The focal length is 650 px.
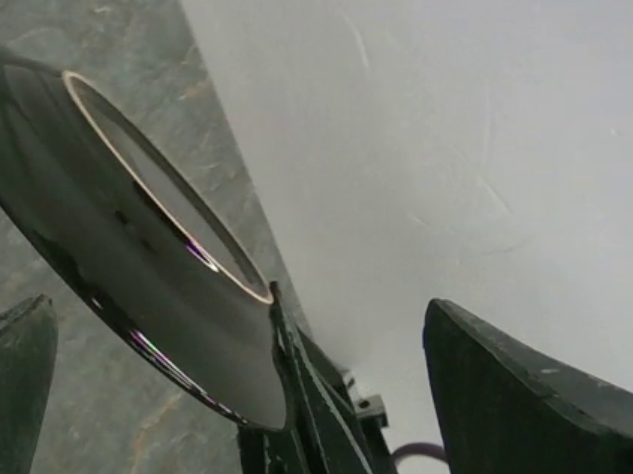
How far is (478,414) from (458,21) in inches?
23.44

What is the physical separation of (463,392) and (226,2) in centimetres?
69.6

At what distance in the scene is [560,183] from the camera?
2.168 ft

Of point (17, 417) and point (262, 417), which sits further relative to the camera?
point (262, 417)

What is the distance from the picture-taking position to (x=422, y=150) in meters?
0.705

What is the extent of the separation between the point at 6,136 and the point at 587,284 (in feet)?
2.036

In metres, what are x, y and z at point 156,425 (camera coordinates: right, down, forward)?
(-0.138, 0.162, 0.543)

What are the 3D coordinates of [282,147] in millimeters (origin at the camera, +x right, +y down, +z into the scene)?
(-43, -106, 769)

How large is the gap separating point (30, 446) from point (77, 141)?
109mm

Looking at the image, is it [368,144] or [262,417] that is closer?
[262,417]

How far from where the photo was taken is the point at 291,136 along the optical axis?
2.492 ft

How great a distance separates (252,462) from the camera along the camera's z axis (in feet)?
1.038

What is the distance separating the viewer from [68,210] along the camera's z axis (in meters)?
0.185

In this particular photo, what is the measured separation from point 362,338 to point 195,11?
0.440 m

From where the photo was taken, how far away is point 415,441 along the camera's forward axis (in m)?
0.826

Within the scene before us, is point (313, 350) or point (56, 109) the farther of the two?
point (313, 350)

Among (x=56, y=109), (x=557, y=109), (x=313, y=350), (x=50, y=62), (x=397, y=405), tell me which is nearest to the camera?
(x=56, y=109)

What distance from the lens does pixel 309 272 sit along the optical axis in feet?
2.650

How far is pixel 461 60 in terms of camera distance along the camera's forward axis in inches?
26.01

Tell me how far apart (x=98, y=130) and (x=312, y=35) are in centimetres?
53.3

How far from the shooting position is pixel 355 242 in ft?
2.530

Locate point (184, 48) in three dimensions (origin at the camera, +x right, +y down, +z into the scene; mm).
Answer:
(-147, -209, 706)

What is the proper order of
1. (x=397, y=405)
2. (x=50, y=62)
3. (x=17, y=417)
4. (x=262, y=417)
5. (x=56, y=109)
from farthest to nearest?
(x=397, y=405) → (x=50, y=62) → (x=262, y=417) → (x=56, y=109) → (x=17, y=417)
